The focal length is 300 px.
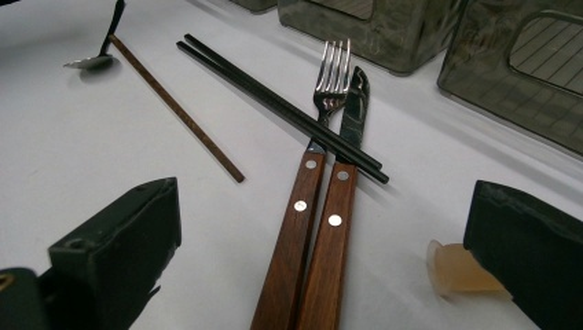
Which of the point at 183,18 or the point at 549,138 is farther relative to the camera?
the point at 183,18

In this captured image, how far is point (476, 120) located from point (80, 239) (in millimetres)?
204

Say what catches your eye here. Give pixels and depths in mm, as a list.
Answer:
- knife (337, 241): 129 mm
- fork (296, 227): 136 mm
- pale translucent spoon (457, 271): 114 mm

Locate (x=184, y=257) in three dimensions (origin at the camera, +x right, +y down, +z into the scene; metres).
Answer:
(-0.051, 0.044, 0.143)

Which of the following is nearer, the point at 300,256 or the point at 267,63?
the point at 300,256

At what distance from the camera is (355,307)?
0.399ft

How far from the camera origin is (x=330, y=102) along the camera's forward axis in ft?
0.664

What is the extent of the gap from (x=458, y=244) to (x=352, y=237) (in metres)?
0.044

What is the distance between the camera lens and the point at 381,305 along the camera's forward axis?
121mm

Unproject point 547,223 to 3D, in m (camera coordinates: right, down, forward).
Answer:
(0.054, 0.012, 0.062)

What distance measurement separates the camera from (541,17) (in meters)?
0.139

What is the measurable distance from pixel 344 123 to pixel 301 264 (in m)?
0.095

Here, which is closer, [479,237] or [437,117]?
[479,237]

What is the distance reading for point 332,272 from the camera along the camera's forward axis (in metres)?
0.121

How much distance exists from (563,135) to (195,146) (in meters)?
0.209

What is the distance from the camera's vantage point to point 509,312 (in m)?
0.115

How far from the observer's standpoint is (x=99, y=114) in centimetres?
22.6

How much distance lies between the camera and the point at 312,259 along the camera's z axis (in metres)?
0.126
